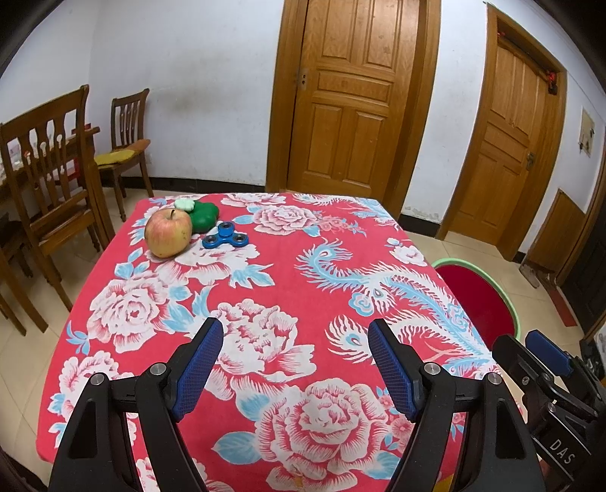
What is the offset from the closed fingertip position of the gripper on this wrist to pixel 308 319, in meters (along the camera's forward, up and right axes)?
(0.128, -0.034, 0.012)

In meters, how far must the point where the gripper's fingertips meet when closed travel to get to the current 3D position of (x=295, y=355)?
0.11

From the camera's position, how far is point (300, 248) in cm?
36.3

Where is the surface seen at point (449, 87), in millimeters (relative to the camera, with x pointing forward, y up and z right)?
(924, 1072, 946)

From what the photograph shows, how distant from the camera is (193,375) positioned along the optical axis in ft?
0.25

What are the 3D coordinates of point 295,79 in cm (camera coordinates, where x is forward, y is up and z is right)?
(130.5, 127.4, -1.6)

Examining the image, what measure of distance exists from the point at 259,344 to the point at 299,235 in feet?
0.69

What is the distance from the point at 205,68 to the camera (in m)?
1.11

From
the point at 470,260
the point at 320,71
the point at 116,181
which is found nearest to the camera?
the point at 116,181

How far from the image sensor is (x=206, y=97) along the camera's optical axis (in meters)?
1.25

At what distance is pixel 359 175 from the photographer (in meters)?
1.68

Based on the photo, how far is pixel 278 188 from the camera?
1.73 metres

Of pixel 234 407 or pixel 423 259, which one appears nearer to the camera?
pixel 234 407

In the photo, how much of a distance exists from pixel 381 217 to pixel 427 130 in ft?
3.85

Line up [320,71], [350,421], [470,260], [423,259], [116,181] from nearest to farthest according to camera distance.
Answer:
[350,421] < [423,259] < [116,181] < [320,71] < [470,260]

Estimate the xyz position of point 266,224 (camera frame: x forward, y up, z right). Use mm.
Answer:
(412, 62, -56)

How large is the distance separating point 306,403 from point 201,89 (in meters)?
1.80

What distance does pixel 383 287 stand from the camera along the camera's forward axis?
0.31 m

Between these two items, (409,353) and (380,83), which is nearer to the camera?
(409,353)

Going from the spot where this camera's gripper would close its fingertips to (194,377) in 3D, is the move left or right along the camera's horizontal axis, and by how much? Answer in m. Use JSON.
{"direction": "left", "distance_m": 0.040}

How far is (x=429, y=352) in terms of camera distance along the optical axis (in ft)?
0.75

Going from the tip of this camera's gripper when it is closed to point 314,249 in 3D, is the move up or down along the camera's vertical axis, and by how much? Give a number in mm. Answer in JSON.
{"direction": "up", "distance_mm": 50}

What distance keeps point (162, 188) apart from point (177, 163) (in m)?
0.32

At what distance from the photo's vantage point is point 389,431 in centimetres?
15.9

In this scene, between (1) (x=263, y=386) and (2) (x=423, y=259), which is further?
(2) (x=423, y=259)

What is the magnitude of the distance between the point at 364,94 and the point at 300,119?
519mm

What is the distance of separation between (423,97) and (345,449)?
1.62 m
